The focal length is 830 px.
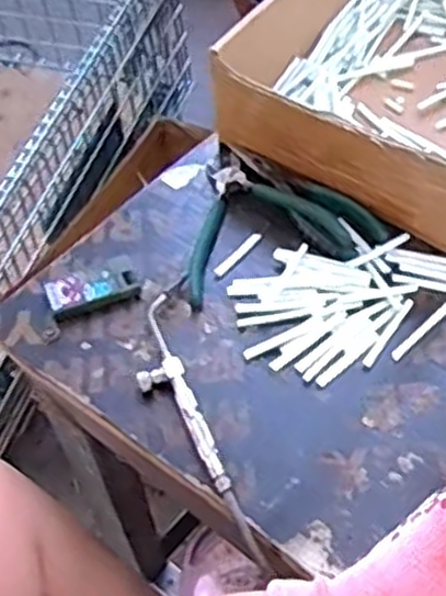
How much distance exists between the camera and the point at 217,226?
659mm

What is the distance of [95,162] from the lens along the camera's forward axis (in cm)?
120.3

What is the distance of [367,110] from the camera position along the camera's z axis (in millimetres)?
731

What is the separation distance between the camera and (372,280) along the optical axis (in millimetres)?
613

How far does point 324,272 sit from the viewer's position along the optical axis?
61.8cm

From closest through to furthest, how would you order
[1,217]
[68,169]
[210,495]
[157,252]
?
[210,495] → [157,252] → [1,217] → [68,169]

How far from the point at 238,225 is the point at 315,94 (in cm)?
14.6

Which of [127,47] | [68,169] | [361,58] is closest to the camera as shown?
[361,58]

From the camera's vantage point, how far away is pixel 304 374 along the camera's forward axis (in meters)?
0.574

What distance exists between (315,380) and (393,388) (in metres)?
0.054

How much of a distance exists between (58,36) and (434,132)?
3.249 ft

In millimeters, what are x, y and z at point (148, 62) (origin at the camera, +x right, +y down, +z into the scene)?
(-115, -366, 1317)

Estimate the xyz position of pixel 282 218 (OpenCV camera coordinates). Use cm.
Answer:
(4.6, -6.1, 65.1)

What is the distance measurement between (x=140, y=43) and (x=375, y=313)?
2.694ft

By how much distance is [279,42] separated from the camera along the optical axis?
72.5 centimetres

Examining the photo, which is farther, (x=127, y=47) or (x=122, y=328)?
(x=127, y=47)

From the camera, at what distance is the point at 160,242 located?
65.5 cm

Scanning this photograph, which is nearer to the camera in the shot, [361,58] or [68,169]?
[361,58]

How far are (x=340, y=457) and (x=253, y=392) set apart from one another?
3.01 inches

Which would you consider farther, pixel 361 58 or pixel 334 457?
pixel 361 58

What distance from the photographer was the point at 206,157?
711 millimetres

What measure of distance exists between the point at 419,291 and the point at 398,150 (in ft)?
0.336

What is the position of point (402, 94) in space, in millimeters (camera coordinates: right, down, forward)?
(160, -180, 742)
